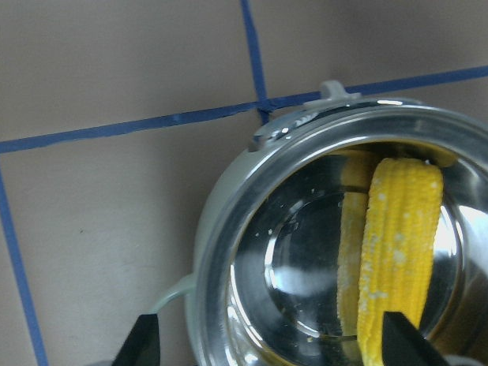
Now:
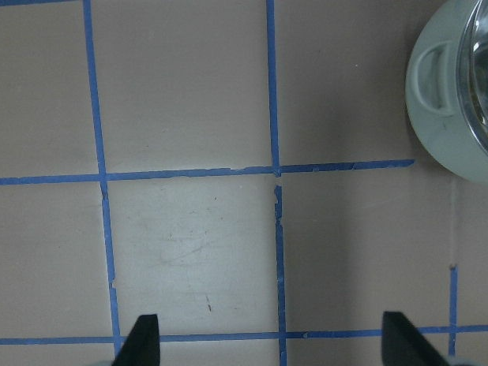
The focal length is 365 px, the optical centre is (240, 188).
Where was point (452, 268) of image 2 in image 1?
out of view
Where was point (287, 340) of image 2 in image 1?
out of view
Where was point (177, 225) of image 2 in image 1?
out of view
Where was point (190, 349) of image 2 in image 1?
out of view
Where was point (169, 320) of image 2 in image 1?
out of view
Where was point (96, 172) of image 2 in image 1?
out of view
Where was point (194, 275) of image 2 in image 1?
out of view
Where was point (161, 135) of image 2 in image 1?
out of view
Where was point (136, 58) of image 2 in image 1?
out of view
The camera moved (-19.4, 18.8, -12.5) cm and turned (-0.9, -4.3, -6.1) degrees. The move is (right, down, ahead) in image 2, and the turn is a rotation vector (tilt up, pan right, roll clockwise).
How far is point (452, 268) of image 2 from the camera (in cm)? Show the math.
Match in image 1: out of view, so can't triangulate
Depth by eye ≈ 50.6 cm
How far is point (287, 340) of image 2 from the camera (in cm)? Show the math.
Match in image 1: out of view, so can't triangulate
Depth by eye ≈ 52.6 cm
